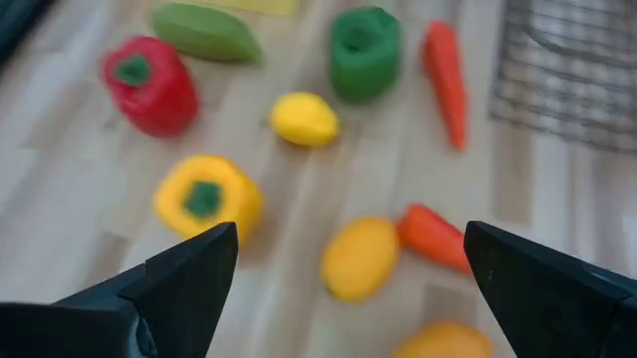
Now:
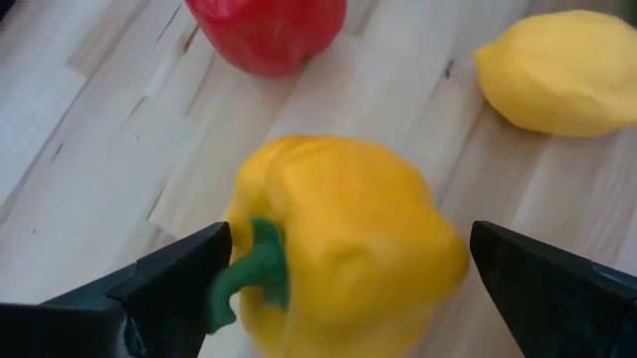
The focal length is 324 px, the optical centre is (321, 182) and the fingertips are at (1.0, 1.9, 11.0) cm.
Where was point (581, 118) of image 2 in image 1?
[310, 136]
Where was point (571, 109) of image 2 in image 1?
[304, 133]
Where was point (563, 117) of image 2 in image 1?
[305, 137]
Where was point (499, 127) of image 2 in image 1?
[289, 146]
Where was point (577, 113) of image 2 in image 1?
[308, 134]
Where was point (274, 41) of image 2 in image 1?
[166, 118]
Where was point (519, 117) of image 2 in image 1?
[294, 140]
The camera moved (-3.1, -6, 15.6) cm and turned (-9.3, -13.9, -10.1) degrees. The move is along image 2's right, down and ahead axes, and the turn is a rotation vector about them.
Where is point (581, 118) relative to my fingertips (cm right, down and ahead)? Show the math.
Match in image 1: (310, 136)
Lens distortion: small
Without the rotation = (310, 136) rotated by (9.3, 13.9, 10.1) degrees = (404, 85)
Disparity in x = 404 - 581 = -177 px
Pixels from centre = 404 - 321 = 83 px
Depth = (focal length * move right - pixels from centre * move ahead) / disparity = (324 * (-3.1) - 83 * 15.6) / (-177) = (-1004.4 - 1294.8) / (-177) = -2299.2 / (-177) = 13.0 cm
Right of the camera: about 10.6 cm
Down from the camera: about -2.6 cm
Offset = (right, down, depth) - fingertips = (10.6, -2.6, 13.0) - (1.0, 1.9, 11.0) = (9.6, -4.5, 2.0) cm
Is that point where the fingertips would close? no
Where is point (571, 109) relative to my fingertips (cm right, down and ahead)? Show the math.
Match in image 1: (304, 133)
Lens distortion: small
Without the rotation = (304, 133) rotated by (9.3, 13.9, 10.1) degrees = (398, 81)
Disparity in x = 398 - 571 = -173 px
Pixels from centre = 398 - 321 = 77 px
Depth = (focal length * move right - pixels from centre * move ahead) / disparity = (324 * (-3.1) - 77 * 15.6) / (-173) = (-1004.4 - 1201.2) / (-173) = -2205.6 / (-173) = 12.7 cm
Right of the camera: about 10.0 cm
Down from the camera: about -2.9 cm
Offset = (right, down, depth) - fingertips = (10.0, -2.9, 12.7) - (1.0, 1.9, 11.0) = (9.0, -4.8, 1.7) cm
Is that point where the fingertips would close? no
